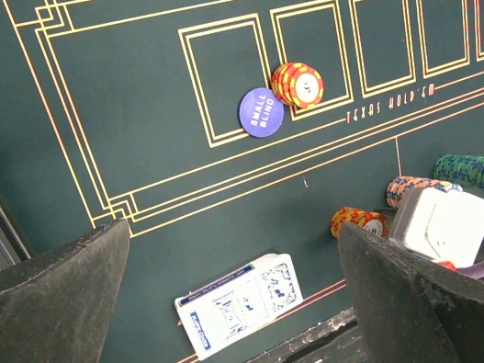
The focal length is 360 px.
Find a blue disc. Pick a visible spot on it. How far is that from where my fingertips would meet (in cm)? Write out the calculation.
Where the fingertips would meet: pixel (233, 229), depth ≈ 14.9 cm
Blue disc: pixel (261, 110), depth ≈ 35.1 cm
Forward = object depth − fingertip depth = 35.1 − 14.9 = 20.2 cm
Right of the fingertips ≈ 2.5 cm
Down from the fingertips ≈ -9.1 cm
Distance = √(forward² + right² + down²) = √(20.2² + 2.5² + (-9.1)²) = 22.3 cm
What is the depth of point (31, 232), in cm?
29.9
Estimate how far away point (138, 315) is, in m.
0.350
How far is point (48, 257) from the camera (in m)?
0.101
